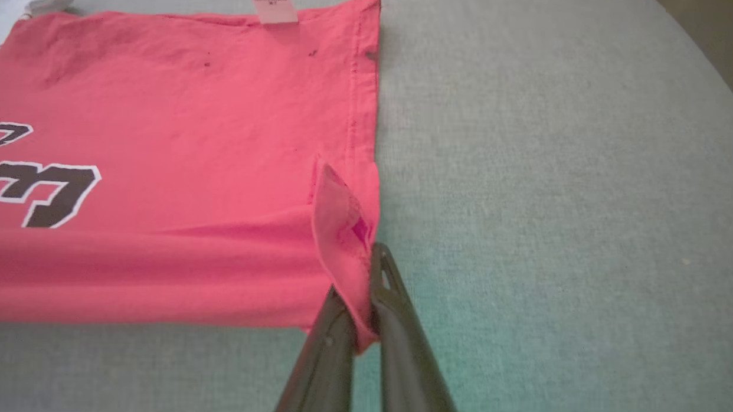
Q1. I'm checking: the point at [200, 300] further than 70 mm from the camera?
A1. Yes

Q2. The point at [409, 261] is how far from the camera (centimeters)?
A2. 14.6 cm

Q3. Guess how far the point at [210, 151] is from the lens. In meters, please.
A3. 0.168 m

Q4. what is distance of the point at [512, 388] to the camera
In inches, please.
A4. 4.9 in

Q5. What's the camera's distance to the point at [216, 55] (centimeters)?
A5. 20.4 cm

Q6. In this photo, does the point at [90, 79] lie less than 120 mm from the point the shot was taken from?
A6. No

